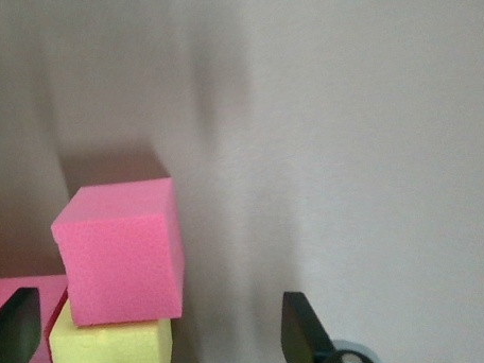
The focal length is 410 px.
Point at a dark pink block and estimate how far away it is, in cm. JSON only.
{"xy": [117, 231], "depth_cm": 20.3}
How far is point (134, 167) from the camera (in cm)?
25.6
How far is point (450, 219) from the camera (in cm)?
26.1
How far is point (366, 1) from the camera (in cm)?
22.8
